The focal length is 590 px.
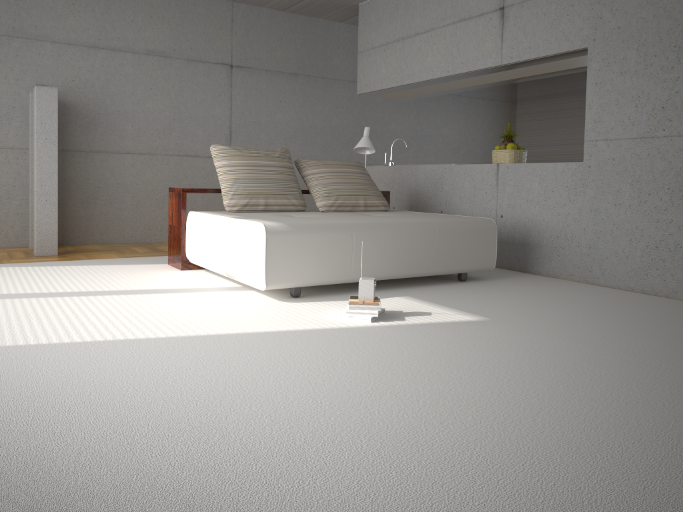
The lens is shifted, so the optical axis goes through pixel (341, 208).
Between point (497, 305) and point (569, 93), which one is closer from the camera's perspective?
point (497, 305)

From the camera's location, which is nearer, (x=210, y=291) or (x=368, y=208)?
(x=210, y=291)

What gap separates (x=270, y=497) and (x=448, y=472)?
1.63 feet

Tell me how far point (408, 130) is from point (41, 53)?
5.28 meters

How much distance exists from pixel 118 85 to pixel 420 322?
207 inches

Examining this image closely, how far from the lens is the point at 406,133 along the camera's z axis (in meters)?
9.40

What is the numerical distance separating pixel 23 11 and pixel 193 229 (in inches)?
142

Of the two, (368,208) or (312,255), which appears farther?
(368,208)

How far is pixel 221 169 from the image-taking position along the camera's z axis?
518cm

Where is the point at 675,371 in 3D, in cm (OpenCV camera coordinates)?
(146, 71, 258)

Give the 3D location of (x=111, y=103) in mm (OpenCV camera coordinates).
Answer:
(-2741, -1252, 7013)

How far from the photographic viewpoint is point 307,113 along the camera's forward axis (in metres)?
8.43

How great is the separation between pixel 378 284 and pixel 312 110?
4.38m

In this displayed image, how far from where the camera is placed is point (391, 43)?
7168 mm

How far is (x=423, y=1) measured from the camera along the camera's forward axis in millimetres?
6659

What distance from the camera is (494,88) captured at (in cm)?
1041

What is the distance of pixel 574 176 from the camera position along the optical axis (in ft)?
16.4

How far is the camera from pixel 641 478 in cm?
162

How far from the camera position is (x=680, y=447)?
5.96 feet

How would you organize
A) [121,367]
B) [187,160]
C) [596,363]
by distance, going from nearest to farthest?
[121,367] → [596,363] → [187,160]

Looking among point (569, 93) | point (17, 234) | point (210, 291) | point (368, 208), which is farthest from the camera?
point (569, 93)

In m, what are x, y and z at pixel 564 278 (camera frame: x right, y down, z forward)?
(1.93, 0.60, 5.10)

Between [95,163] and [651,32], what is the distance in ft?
19.2
